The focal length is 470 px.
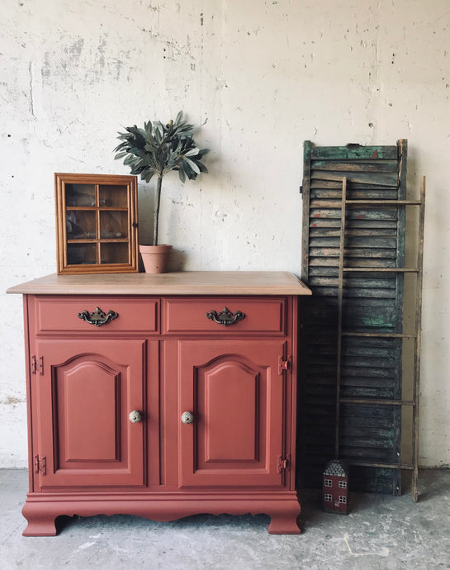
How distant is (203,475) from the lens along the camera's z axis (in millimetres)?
2104

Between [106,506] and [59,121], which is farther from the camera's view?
[59,121]

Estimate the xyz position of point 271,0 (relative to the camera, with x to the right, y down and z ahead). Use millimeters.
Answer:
(245, -1509, 2518)

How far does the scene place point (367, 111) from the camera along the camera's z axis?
2545mm

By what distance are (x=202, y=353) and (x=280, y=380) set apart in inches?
14.2

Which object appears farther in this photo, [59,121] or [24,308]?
[59,121]

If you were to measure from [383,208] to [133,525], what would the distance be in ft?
6.49

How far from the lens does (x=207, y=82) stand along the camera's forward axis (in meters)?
2.57

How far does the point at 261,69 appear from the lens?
101 inches

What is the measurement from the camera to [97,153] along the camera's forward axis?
2.60m

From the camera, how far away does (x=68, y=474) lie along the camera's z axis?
2092mm

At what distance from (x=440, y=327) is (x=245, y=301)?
1.28 m

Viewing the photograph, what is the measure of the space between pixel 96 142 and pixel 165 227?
0.59m

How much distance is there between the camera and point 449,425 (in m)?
2.68

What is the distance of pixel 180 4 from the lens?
8.32 ft

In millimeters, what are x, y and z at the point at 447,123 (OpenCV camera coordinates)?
(1194, -865, 2543)

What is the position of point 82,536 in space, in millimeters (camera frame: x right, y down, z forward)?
(-631, 1110, 2096)

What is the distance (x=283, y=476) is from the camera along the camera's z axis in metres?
2.11

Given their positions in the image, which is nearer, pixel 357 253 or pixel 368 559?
pixel 368 559

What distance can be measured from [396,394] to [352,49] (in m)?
1.84

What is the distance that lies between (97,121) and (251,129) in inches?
33.1
